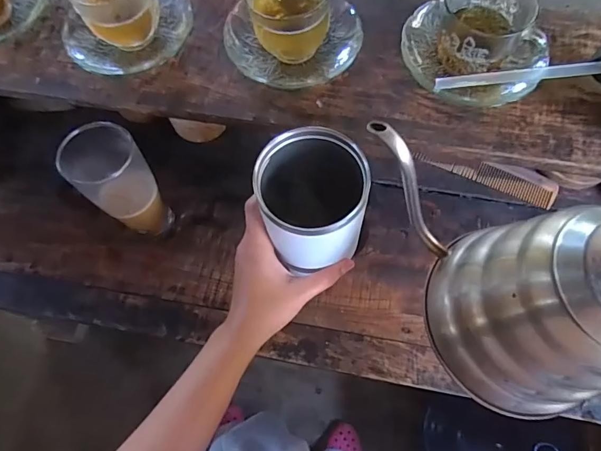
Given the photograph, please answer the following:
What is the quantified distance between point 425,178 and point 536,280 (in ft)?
1.12

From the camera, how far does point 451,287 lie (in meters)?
0.30

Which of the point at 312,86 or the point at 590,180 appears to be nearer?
the point at 312,86

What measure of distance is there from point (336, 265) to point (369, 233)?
154 millimetres

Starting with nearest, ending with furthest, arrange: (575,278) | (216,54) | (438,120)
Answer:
1. (575,278)
2. (438,120)
3. (216,54)

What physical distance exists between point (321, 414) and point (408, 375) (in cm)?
89.5

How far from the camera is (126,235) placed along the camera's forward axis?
1.773 ft

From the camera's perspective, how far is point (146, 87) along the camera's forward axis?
44.6 centimetres

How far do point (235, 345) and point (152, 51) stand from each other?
328mm

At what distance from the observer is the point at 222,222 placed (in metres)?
0.55

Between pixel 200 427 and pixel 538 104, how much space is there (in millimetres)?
434

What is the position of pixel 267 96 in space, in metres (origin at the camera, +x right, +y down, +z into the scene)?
(-0.034, -0.133, 0.432)

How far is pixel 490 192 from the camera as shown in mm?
546

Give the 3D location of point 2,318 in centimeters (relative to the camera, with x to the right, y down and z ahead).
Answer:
(-107.3, 33.5, 155.4)

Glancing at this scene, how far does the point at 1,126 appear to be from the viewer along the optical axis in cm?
60.7

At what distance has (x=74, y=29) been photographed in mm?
466

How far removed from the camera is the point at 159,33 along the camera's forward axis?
1.538 feet

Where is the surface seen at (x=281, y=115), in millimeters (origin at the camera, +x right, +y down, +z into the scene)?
(-19, -111, 426)

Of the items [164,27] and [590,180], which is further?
[590,180]

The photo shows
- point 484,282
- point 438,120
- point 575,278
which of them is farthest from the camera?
point 438,120

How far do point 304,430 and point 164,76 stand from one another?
3.712ft

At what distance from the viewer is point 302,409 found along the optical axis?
4.174 ft

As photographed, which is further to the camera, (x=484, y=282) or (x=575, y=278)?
(x=484, y=282)
